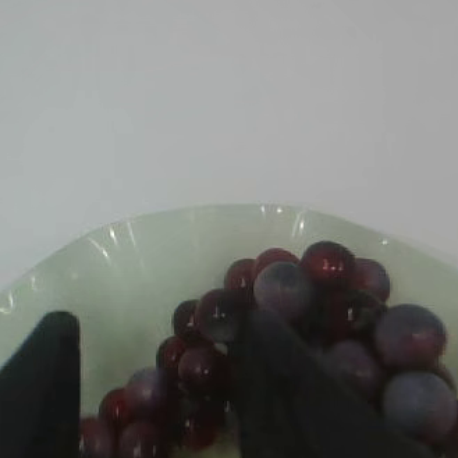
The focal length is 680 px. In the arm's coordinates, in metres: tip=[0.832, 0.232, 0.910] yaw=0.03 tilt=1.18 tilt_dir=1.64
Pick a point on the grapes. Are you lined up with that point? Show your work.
Grapes: at (326, 312)
Spot straight below the gripper: below the image
Gap right in the image: about 0.047 m
Gap up in the image: about 0.066 m
Image right, in the arm's axes = (cos(yaw), sin(yaw)) = (cos(0.03), sin(0.03)) = (1.000, 0.030)
Image up, in the arm's axes = (-sin(yaw), cos(yaw)) = (-0.030, 1.000)
Move = gap right * image right + gap up * image up = 0.047 * (1.000, 0.030) + 0.066 * (-0.030, 1.000) = (0.045, 0.067) m
Target = tip + move = (0.832, 0.232) + (0.045, 0.067) = (0.877, 0.299) m
Distance to move = sqrt(0.045^2 + 0.067^2) = 0.081 m
Lined up (within 0.02 m)? 0.081 >= 0.02, so no
